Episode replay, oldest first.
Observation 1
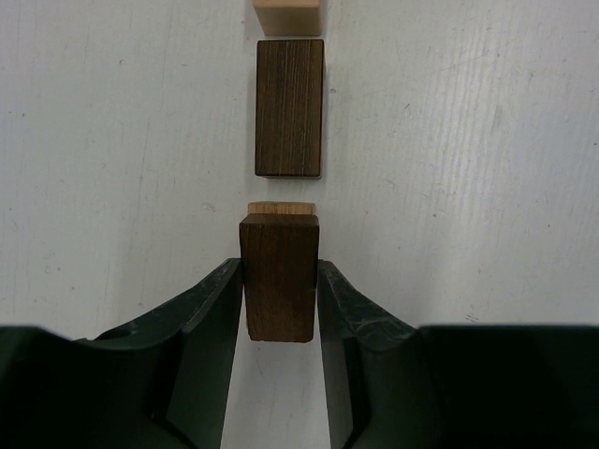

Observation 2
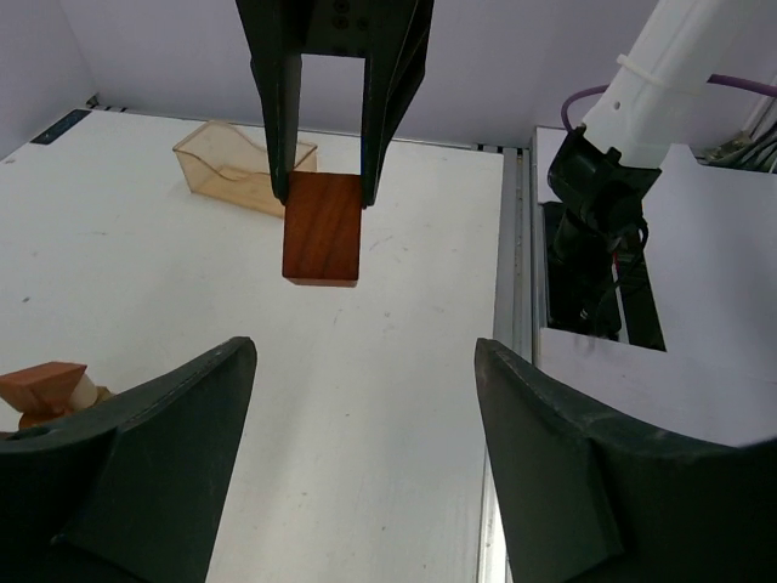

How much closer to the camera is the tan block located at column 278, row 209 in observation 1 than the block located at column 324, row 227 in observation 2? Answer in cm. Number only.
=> 2.4
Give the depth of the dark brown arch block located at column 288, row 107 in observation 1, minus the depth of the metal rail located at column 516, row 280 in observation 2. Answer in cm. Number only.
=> -36.0
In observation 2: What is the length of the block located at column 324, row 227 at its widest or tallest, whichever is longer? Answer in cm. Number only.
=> 4.4
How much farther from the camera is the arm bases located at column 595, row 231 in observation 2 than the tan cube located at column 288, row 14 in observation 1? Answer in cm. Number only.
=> 30.1
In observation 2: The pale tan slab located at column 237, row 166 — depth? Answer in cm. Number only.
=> 65.4
